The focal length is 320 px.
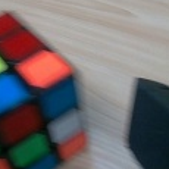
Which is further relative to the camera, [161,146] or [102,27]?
[102,27]

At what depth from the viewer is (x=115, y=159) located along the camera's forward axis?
0.16m

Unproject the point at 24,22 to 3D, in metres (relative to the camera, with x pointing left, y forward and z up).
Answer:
(0.045, 0.235, 0.046)

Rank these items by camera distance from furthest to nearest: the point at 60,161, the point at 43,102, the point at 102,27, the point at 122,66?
the point at 102,27, the point at 122,66, the point at 60,161, the point at 43,102

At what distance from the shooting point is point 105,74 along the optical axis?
0.633 ft

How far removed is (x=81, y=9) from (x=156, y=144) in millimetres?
168

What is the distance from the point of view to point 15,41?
0.12m

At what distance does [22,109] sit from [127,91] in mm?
82

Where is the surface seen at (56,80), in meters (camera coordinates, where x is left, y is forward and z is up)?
(0.010, 0.117, 0.002)

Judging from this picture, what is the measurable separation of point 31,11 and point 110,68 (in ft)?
0.29

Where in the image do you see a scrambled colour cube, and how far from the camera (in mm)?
(9, 106), 107 mm

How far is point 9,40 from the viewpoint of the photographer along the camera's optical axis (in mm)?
120

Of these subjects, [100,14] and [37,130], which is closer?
[37,130]

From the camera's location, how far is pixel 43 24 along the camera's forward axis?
0.23 metres

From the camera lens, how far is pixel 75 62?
0.20 metres

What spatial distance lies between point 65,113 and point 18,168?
0.101 feet

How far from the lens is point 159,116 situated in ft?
0.28

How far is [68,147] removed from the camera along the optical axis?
0.15m
